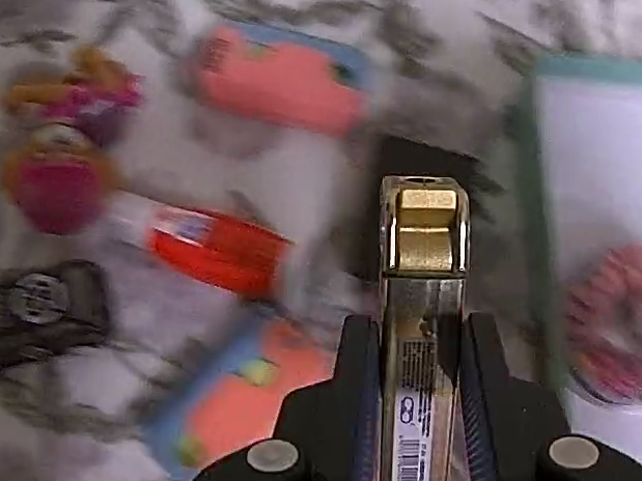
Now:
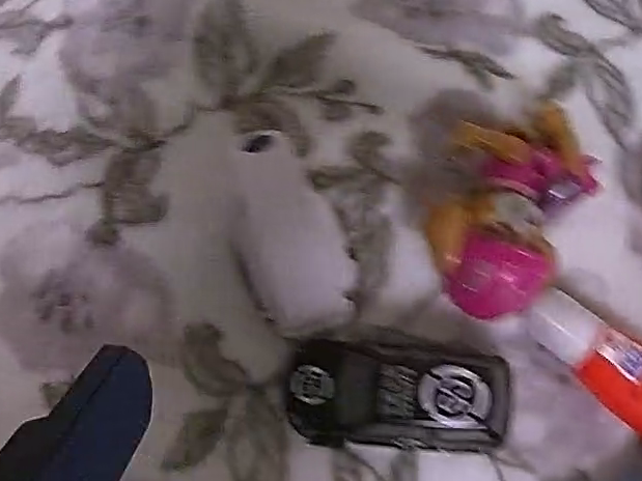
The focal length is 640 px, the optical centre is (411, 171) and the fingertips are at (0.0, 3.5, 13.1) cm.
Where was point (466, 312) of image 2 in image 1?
[53, 235]
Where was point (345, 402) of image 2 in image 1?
out of view
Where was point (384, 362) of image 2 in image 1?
out of view
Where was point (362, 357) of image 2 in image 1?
out of view
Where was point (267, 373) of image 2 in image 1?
out of view
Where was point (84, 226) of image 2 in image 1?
out of view
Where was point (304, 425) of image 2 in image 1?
out of view
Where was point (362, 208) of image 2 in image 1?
out of view
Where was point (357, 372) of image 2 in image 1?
out of view
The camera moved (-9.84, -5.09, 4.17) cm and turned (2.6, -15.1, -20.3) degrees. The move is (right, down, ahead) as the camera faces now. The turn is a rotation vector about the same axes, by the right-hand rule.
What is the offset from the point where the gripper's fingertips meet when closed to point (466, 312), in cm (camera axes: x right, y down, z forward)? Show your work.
Match in image 1: (53, 235)
Lens distortion: too large to triangulate
Estimated depth ≈ 20.2 cm
Right of the camera ≈ 1.8 cm
Down from the camera ≈ 4.6 cm
Offset = (right, down, depth) − fingertips = (1.8, 4.6, 20.2) − (0.0, 3.5, 13.1) = (1.8, 1.1, 7.1) cm
Would the fingertips close on that exact spot? no
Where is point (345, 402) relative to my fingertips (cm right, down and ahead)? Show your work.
Match in image 1: out of view, so can't triangulate
Estimated depth ≈ 18.2 cm
Right of the camera ≈ -2.0 cm
Down from the camera ≈ 6.9 cm
Offset = (right, down, depth) − fingertips = (-2.0, 6.9, 18.2) − (0.0, 3.5, 13.1) = (-2.0, 3.4, 5.1) cm
Would the fingertips close on that exact spot? no
